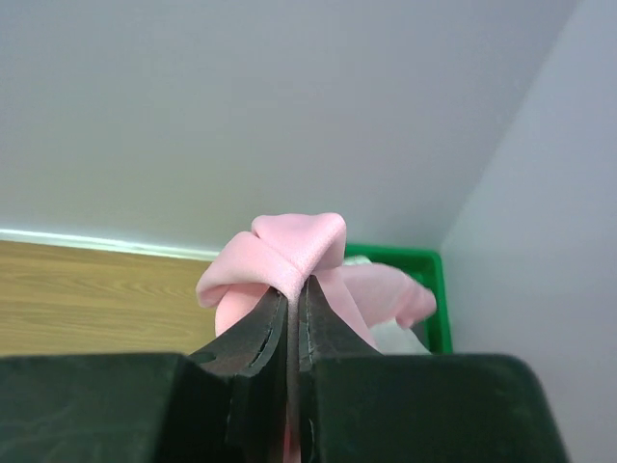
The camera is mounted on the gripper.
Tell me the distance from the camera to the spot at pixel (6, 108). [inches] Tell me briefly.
17.8 inches or so.

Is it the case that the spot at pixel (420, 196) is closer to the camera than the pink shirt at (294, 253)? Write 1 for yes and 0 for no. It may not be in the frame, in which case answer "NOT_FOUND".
0

